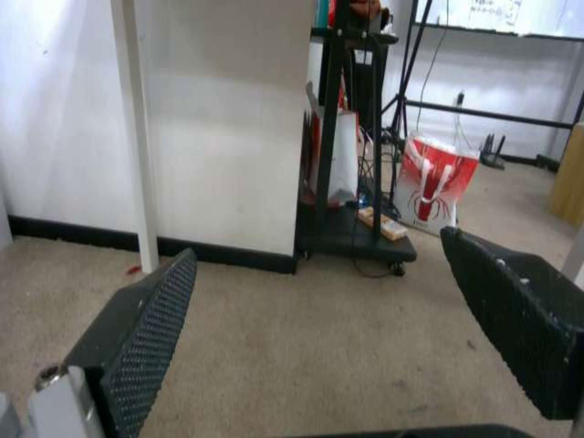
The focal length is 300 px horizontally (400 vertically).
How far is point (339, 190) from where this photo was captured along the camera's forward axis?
3.602 ft

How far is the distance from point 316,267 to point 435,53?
236.3 cm

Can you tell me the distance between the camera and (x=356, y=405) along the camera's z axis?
2.021 ft

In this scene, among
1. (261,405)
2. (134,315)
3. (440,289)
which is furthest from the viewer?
(440,289)

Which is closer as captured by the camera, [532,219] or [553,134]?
[532,219]

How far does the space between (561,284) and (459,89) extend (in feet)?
10.447

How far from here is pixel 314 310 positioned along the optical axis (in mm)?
833

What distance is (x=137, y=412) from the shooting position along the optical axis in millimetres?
78

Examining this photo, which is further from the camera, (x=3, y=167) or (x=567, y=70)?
(x=567, y=70)

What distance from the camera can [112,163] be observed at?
0.865 meters

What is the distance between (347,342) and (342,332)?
0.026 m

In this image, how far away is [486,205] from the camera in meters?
1.774

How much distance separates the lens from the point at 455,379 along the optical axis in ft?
2.307

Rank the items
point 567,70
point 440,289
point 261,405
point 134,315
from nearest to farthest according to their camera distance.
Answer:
1. point 134,315
2. point 261,405
3. point 440,289
4. point 567,70

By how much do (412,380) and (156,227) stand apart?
78.6 centimetres

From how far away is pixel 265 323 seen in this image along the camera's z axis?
0.766 m

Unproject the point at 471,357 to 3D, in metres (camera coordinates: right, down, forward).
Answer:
(0.462, 0.258, 0.769)

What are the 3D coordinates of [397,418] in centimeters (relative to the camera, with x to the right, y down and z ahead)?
(21.2, 29.6, 60.3)

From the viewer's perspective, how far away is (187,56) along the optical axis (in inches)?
30.20

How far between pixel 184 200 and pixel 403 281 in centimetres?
73.7

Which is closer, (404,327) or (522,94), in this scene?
(404,327)

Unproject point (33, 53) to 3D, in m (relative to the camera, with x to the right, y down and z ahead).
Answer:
(-0.692, -0.344, 0.776)

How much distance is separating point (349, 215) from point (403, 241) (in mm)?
213
